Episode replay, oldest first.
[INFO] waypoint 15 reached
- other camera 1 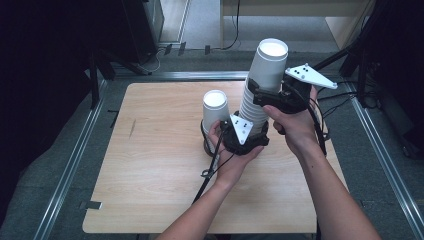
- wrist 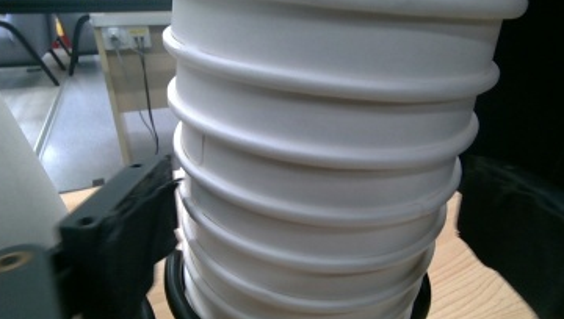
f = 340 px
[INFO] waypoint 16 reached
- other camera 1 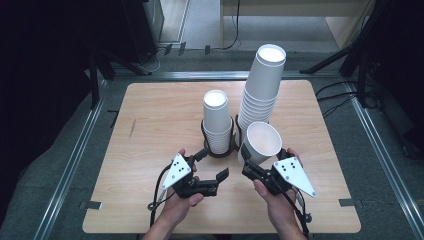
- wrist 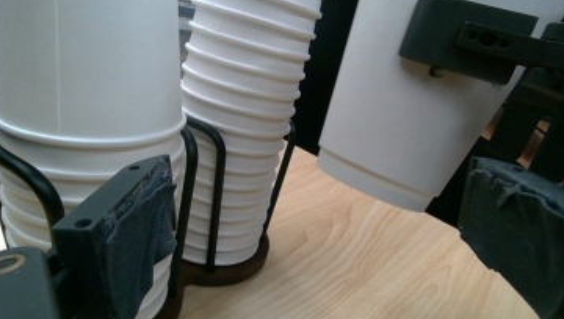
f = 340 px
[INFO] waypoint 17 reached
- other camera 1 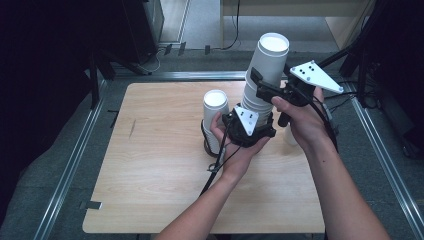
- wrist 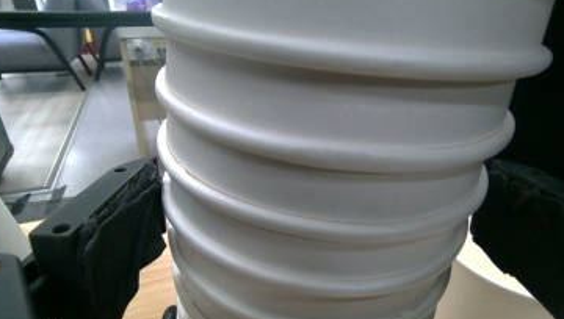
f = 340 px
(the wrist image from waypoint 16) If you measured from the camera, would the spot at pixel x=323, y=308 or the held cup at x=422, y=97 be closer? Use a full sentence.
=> Comparing the spot at pixel x=323, y=308 with the held cup at x=422, y=97, the nearer to the camera is the held cup at x=422, y=97.
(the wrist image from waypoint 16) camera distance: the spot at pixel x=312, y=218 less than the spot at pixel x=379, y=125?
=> No
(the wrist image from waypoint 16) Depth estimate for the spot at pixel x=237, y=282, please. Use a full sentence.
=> The distance between the camera and the spot at pixel x=237, y=282 comes out to 27.4 cm.
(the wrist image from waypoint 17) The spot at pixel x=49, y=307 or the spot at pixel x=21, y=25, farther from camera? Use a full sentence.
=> When the spot at pixel x=49, y=307 and the spot at pixel x=21, y=25 are compared by camera distance, the farther is the spot at pixel x=21, y=25.
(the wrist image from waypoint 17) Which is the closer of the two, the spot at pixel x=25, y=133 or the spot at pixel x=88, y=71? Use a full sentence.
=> Looking at the spot at pixel x=25, y=133 and the spot at pixel x=88, y=71, the camera sits closer to the spot at pixel x=25, y=133.
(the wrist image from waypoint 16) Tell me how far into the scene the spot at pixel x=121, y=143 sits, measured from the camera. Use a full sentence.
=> In camera coordinates, the spot at pixel x=121, y=143 has a depth of 14.5 cm.
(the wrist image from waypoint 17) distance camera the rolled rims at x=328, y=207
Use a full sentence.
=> The distance between the lens and the rolled rims at x=328, y=207 is 5.3 cm.
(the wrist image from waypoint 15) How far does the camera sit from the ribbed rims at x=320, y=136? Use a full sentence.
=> The scene depth at the ribbed rims at x=320, y=136 is 5.6 cm.
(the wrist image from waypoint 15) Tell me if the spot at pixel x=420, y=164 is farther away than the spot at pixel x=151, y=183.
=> No
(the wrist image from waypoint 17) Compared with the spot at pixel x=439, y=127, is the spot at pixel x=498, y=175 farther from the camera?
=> Yes
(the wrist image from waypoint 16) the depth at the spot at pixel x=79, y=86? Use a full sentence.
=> Along the camera's viewing axis, the spot at pixel x=79, y=86 is 13.4 cm out.
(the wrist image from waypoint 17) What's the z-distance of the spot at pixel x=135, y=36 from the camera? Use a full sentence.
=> In camera coordinates, the spot at pixel x=135, y=36 has a depth of 130.3 cm.
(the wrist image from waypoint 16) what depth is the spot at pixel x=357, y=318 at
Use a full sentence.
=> Relative to the camera, the spot at pixel x=357, y=318 sits at a depth of 27.0 cm.
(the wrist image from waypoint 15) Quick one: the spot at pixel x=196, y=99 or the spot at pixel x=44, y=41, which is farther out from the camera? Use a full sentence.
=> Looking at the spot at pixel x=44, y=41 and the spot at pixel x=196, y=99, the one further back is the spot at pixel x=44, y=41.
